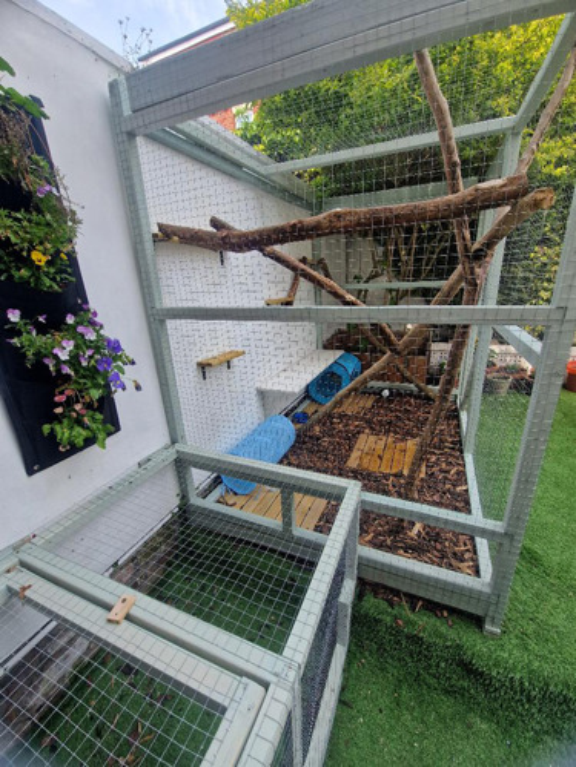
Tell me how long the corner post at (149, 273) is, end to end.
approx. 178 centimeters
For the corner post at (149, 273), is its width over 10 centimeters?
no
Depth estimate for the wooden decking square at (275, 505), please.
approx. 222 centimeters
